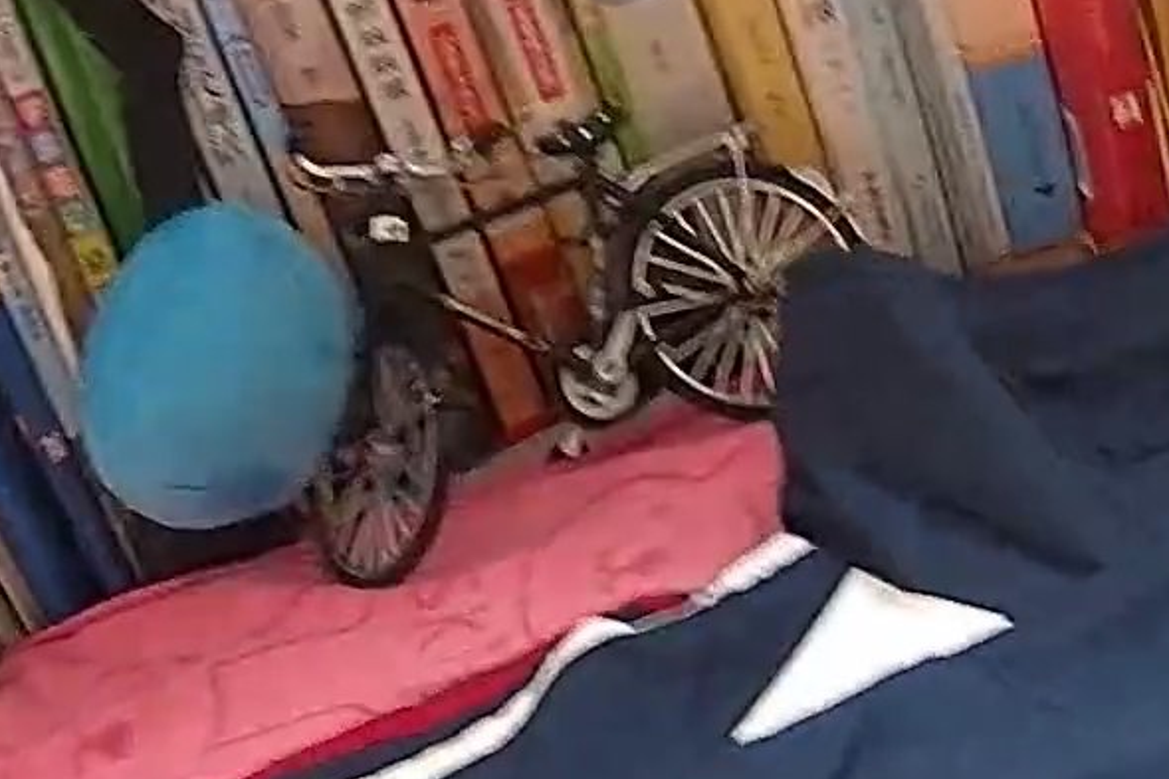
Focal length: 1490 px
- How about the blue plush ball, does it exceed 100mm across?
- Nope
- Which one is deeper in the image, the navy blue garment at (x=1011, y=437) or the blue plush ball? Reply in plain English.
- Comparing the navy blue garment at (x=1011, y=437) and the blue plush ball, the more distant object is the blue plush ball.
